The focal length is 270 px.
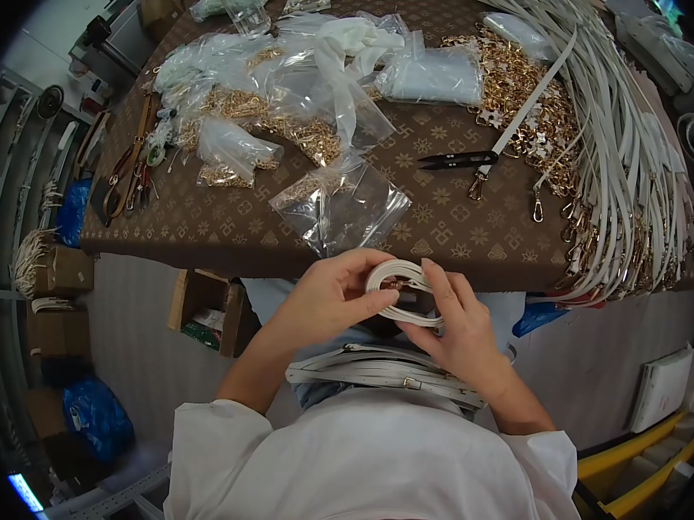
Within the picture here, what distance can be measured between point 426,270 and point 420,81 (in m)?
0.273

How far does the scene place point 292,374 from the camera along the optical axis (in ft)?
1.577

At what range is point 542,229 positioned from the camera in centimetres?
27.1

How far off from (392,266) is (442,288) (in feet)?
0.170

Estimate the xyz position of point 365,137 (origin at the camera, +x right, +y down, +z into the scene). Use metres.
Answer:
(0.024, -0.165, 0.331)

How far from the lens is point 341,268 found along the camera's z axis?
23.5 centimetres

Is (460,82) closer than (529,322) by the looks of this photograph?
Yes

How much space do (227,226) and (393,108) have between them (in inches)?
11.31

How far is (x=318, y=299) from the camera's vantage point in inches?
8.81

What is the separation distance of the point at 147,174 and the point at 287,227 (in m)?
0.358

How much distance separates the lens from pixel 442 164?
1.003ft

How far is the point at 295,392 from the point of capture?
1.594ft

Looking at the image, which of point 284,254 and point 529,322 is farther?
point 529,322

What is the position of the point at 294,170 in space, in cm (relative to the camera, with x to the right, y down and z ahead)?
(-7.2, -12.1, 34.4)

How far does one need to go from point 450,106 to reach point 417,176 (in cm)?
13.0

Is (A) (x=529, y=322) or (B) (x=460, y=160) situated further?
(A) (x=529, y=322)

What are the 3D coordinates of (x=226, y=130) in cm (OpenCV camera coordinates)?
(-18.3, -19.5, 33.7)

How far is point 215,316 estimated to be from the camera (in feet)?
3.459

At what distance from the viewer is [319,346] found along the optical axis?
0.480 metres

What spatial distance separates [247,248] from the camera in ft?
1.120

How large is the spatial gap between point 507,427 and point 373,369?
221 millimetres
